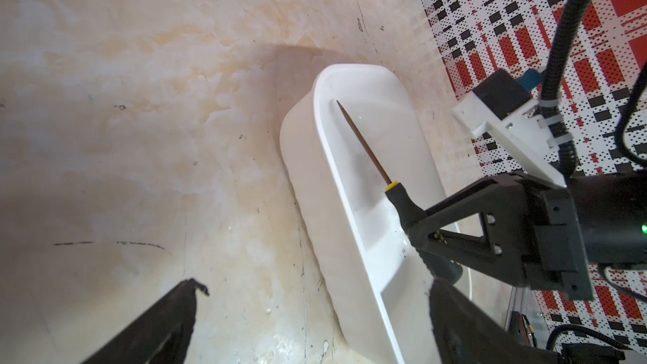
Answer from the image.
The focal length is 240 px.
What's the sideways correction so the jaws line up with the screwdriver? Right by 12 centimeters.
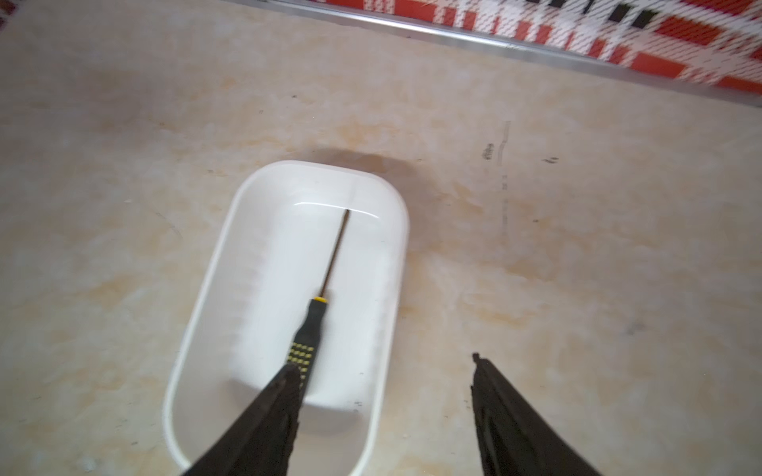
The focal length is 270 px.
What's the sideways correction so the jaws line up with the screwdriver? Left by 8 centimeters.
